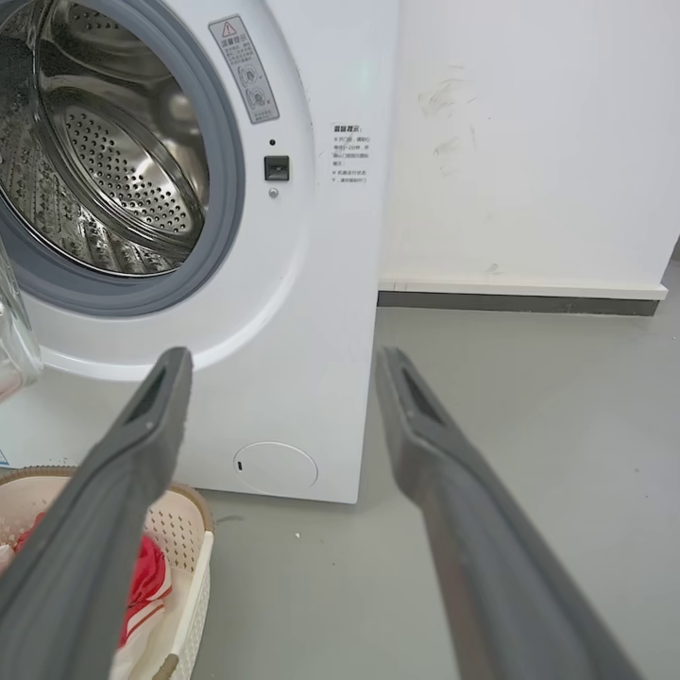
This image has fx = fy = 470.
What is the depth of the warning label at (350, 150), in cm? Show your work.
True span ≈ 4.7 cm
Endpoints: (350, 124), (350, 183)
Span in the image = 183 - 124 = 59 px
Distance = focal length * true span / span in the image = 470 * 4.7 / 59 = 37.4 cm
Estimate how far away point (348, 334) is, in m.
0.491
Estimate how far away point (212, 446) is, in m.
0.625
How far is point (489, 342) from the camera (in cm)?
100.7
